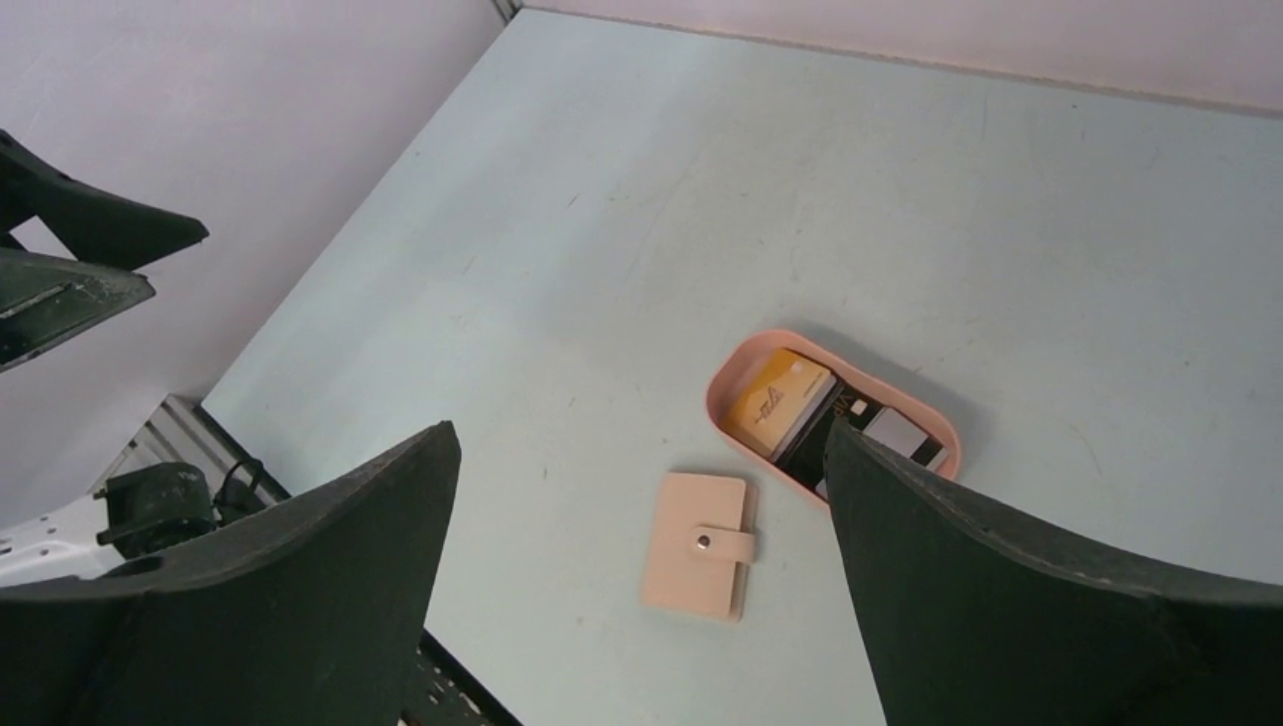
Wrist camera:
To grasp the card holder at [701, 555], the gripper must open about 0.081 meters.
The estimated distance from the card holder at [701, 555] to the pink tray at [742, 366] is 0.155 meters.
